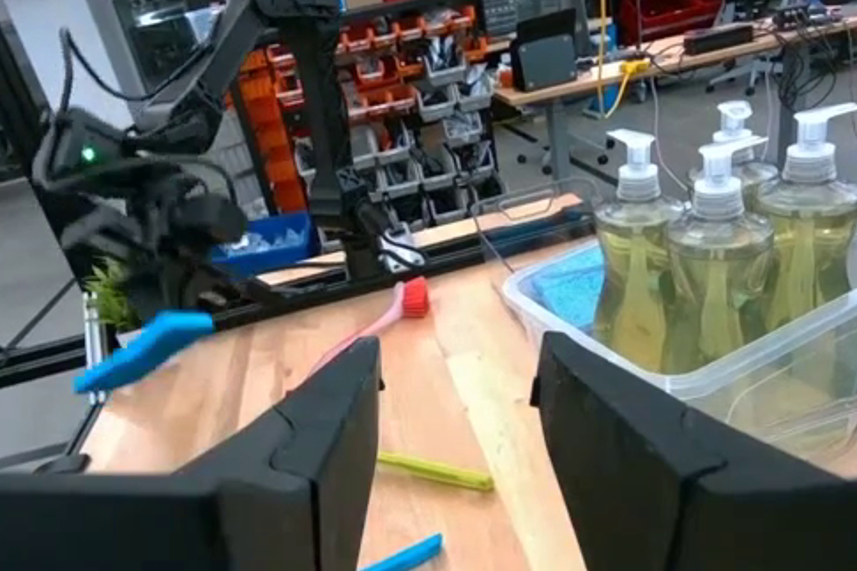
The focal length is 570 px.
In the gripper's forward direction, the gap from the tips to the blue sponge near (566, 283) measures 35.2 cm.
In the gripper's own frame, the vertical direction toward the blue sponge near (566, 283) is down.
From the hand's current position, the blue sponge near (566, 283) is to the right.
